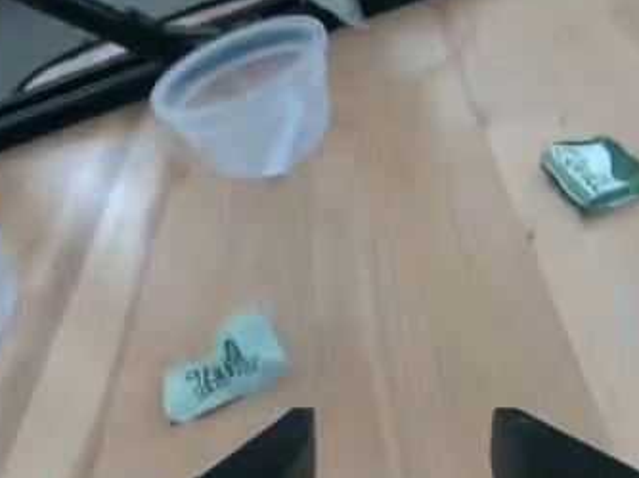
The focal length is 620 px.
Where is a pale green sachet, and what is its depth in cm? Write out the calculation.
Pixel: (205, 383)
Endpoints: (164, 394), (275, 338)
Size in pixels = sqrt((275 - 164)^2 + (394 - 338)^2) = 124 px
True size ≈ 5.3 cm
Depth = focal length * true size / size in pixels = 620 * 5.3 / 124 = 26.5 cm
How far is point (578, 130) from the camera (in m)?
0.29
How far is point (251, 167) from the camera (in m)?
0.35
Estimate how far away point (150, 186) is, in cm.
39.6
